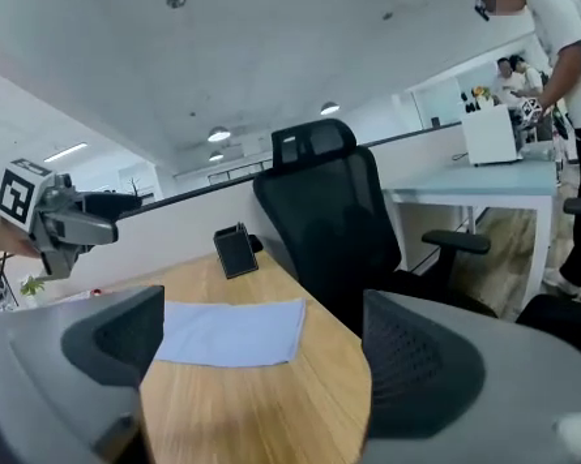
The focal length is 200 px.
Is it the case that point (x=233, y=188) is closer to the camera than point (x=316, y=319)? No
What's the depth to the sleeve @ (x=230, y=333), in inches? Close to 11.9 inches.
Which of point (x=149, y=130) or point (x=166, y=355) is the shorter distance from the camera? Should be point (x=166, y=355).
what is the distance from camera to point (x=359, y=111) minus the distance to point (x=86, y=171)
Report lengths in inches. Around 66.8 inches deeper.
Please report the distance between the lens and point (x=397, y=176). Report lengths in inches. About 43.4 inches.
